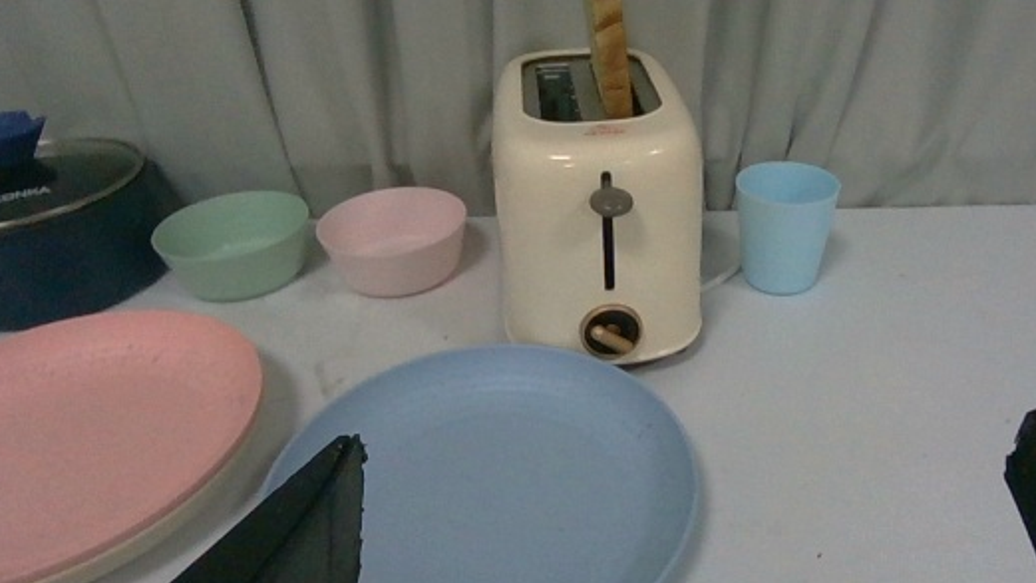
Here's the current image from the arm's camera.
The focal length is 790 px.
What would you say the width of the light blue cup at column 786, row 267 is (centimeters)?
6.5
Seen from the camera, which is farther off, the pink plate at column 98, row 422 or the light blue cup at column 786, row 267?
light blue cup
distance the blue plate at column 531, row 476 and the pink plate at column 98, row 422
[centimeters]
27.7
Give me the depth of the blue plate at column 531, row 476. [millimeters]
444
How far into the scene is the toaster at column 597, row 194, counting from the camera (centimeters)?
44.8
